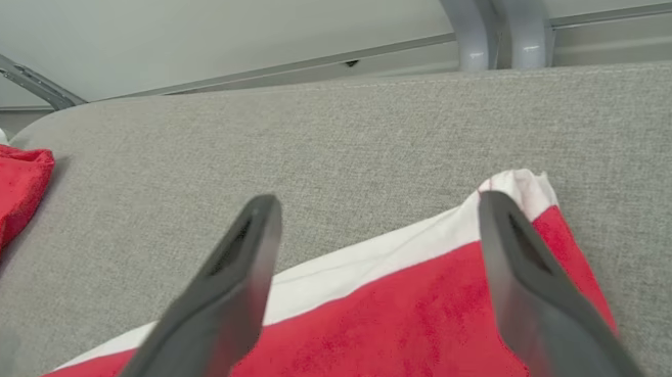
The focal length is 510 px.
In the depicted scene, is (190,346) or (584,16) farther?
(584,16)

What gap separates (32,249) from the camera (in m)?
0.402

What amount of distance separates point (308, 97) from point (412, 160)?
109 millimetres

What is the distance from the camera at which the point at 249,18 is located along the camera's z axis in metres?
0.742

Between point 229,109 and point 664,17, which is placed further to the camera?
point 664,17

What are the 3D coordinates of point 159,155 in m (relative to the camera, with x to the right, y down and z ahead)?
(-0.126, -0.024, 0.367)

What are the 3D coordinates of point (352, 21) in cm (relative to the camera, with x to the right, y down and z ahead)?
(2.3, -22.7, 67.8)

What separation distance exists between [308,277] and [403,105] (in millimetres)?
108

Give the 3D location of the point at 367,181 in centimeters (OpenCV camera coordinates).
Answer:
(1.6, -0.4, 25.0)

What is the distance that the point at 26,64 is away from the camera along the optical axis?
1.136 meters

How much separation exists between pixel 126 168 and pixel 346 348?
0.862 ft

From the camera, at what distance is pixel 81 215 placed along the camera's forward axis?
385mm

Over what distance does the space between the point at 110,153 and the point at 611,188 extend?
36.3cm

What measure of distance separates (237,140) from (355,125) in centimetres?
8.9

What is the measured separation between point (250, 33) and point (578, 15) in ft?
1.533

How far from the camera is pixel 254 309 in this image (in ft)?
0.295

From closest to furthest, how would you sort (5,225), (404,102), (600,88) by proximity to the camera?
(600,88), (404,102), (5,225)

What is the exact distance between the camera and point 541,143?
21.2 centimetres

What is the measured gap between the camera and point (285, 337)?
0.203m

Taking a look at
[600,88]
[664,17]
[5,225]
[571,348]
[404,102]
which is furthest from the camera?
[664,17]

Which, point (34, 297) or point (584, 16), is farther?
point (584, 16)

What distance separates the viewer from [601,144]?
0.197 m

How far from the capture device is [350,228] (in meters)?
0.239
